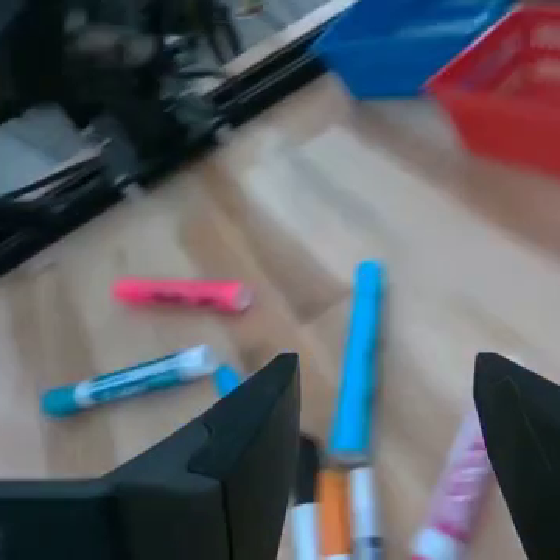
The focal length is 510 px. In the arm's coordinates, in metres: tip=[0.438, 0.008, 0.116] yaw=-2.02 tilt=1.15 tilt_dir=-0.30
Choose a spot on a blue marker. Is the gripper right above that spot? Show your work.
Blue marker: pixel (353, 357)
Going straight down, the gripper lands at: (466, 539)
Error right in the image ≈ -0.042 m
Error up in the image ≈ 0.092 m
Image right, in the arm's axes = (cos(yaw), sin(yaw)) = (cos(-2.02), sin(-2.02)) = (-0.434, -0.901)
Image up, in the arm's axes = (-sin(yaw), cos(yaw)) = (0.901, -0.434)
Move = error right * image right + error up * image up = -0.042 * (-0.434, -0.901) + 0.092 * (0.901, -0.434) = (0.101, -0.002) m
New position = tip + move = (0.438, 0.008) + (0.101, -0.002) = (0.539, 0.006) m
Length of the move = sqrt(0.101^2 + (-0.002)^2) = 0.101 m
Lined up (within 0.02 m)? 0.101 >= 0.02, so no
